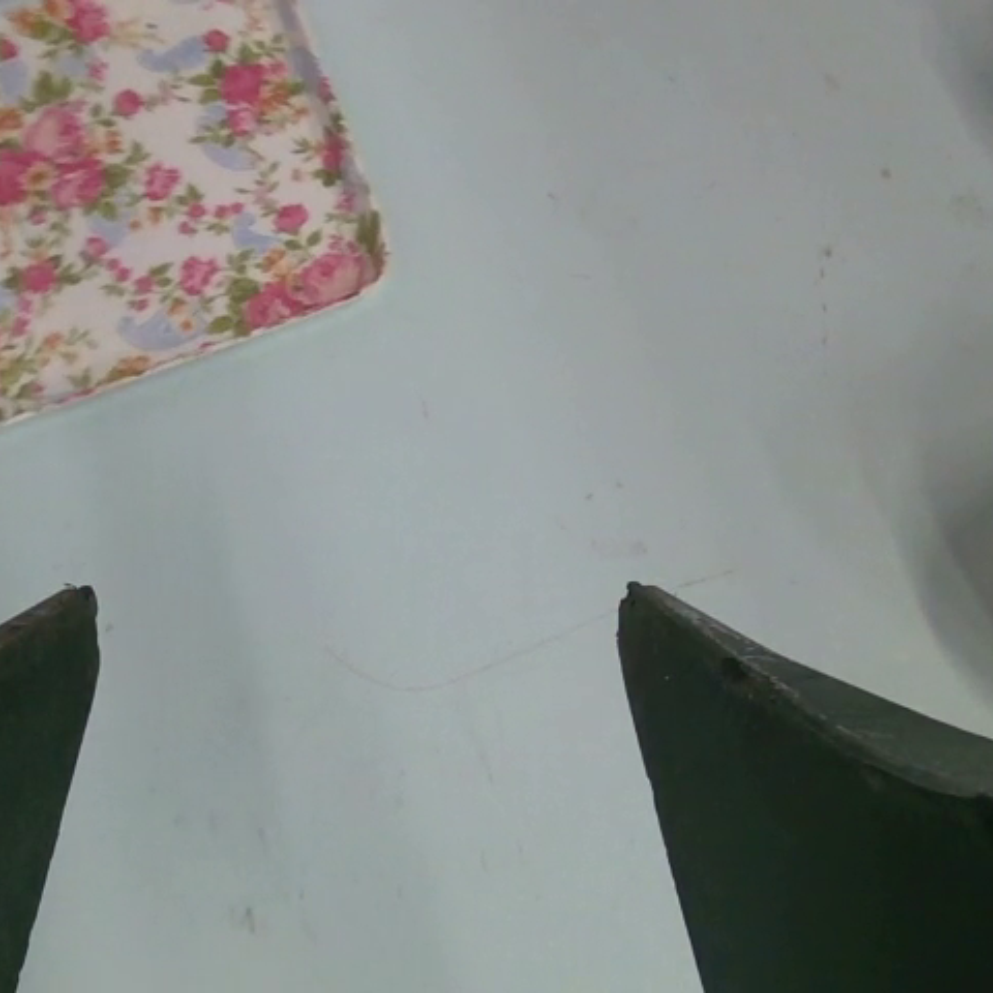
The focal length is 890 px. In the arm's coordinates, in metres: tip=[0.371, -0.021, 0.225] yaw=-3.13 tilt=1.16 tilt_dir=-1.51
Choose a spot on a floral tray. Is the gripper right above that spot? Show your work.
Floral tray: pixel (36, 207)
Where the gripper would land: (431, 698)
Error right in the picture ~ -0.181 m
Error up in the picture ~ 0.229 m
Picture right, in the arm's axes = (cos(yaw), sin(yaw)) = (cos(-3.13), sin(-3.13)) = (-1.000, -0.012)
Picture up, in the arm's axes = (-sin(yaw), cos(yaw)) = (0.012, -1.000)
Move = error right * picture right + error up * picture up = -0.181 * (-1.000, -0.012) + 0.229 * (0.012, -1.000) = (0.184, -0.227) m
Target = tip + move = (0.371, -0.021) + (0.184, -0.227) = (0.555, -0.248) m
Length of the move = sqrt(0.184**2 + (-0.227)**2) = 0.292 m
Lined up (within 0.02 m)? 0.292 >= 0.02, so no
